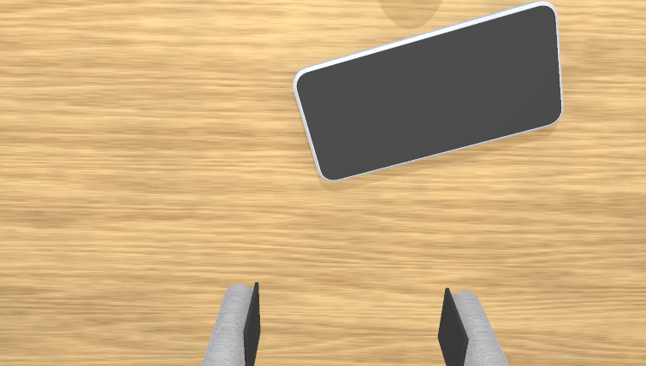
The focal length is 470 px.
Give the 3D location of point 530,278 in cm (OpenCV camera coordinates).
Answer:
(14.1, 6.5, 32.0)

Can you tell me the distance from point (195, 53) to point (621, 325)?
0.342 meters

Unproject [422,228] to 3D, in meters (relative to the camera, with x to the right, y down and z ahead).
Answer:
(0.064, 0.030, 0.303)

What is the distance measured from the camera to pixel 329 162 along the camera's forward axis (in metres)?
0.275

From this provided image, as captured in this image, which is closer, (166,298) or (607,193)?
(607,193)

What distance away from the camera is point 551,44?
0.252 meters

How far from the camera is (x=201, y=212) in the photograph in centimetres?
29.4

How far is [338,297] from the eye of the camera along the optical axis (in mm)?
322

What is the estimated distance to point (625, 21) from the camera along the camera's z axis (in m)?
0.256

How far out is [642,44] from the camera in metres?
0.261

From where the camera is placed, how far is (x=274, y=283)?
1.038 ft

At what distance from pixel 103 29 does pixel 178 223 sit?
12.1 centimetres

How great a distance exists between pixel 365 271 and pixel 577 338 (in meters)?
0.167

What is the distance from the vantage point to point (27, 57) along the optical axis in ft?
0.835

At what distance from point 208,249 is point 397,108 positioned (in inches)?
5.94
